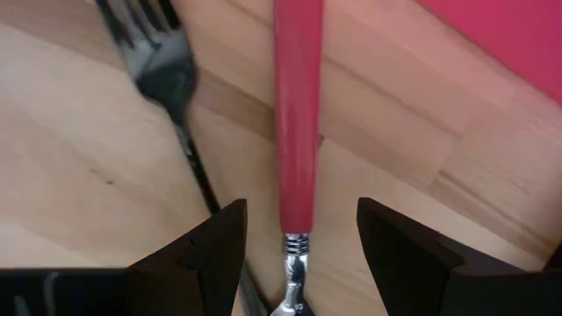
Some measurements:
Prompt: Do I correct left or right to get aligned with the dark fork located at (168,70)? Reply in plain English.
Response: With respect to the fingers, the dark fork located at (168,70) is located on the left.

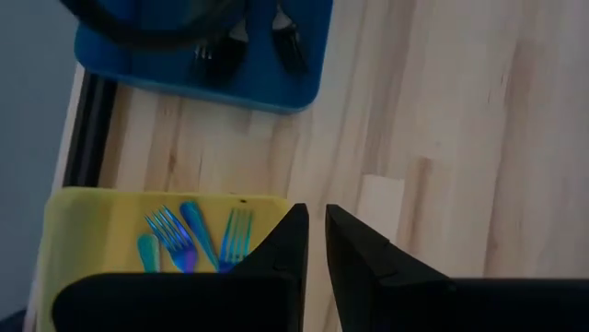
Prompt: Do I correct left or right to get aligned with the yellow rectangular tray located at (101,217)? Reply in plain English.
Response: With respect to the fingers, the yellow rectangular tray located at (101,217) is located on the left.

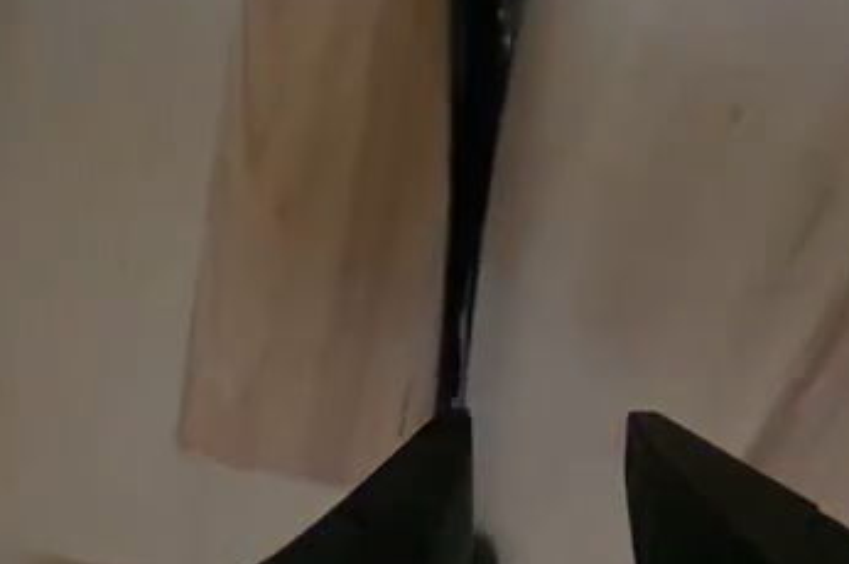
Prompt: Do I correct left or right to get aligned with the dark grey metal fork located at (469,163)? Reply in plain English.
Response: With respect to the fingers, the dark grey metal fork located at (469,163) is located on the left.

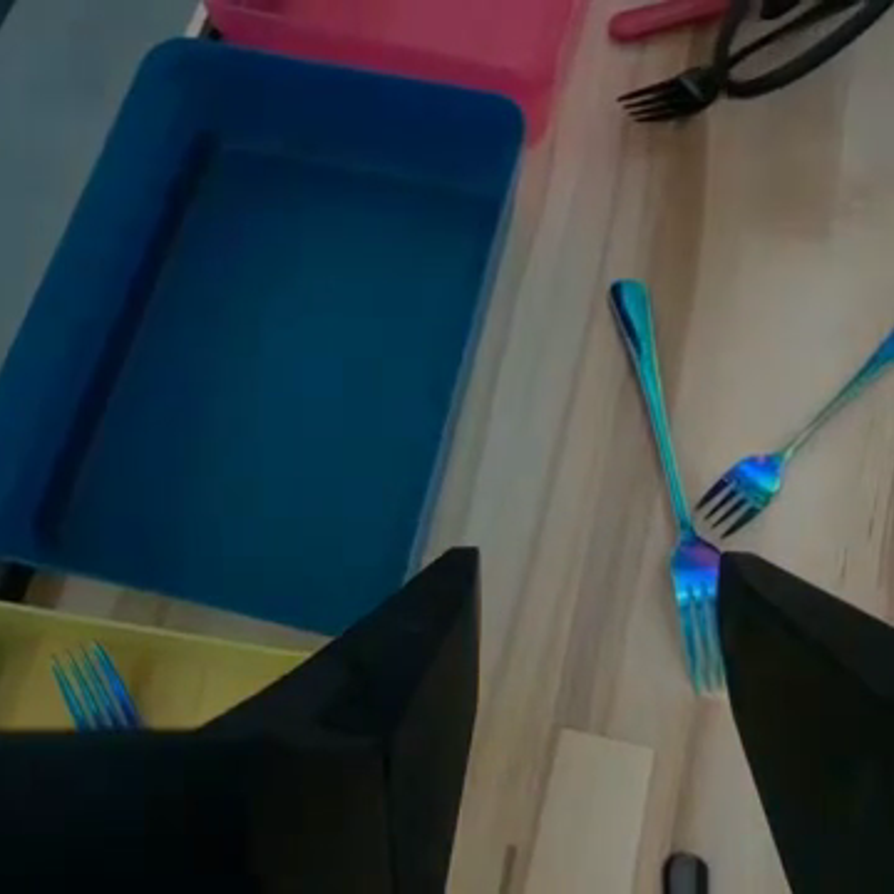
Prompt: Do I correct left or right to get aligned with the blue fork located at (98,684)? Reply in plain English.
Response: With respect to the fingers, the blue fork located at (98,684) is located on the left.

